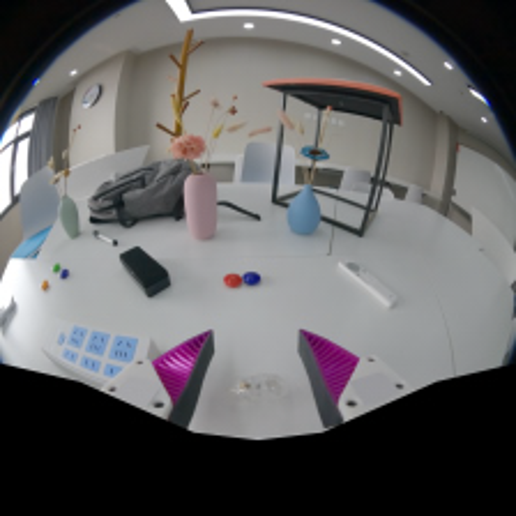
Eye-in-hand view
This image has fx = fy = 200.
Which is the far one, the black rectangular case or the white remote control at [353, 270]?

the white remote control

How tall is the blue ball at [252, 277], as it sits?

about 1.5cm

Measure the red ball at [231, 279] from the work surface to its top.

about 1.5cm

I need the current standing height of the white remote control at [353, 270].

about 1.7cm

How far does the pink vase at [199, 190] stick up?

about 14.5cm

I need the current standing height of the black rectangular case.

about 3.5cm

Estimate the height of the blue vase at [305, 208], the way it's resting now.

about 10.5cm

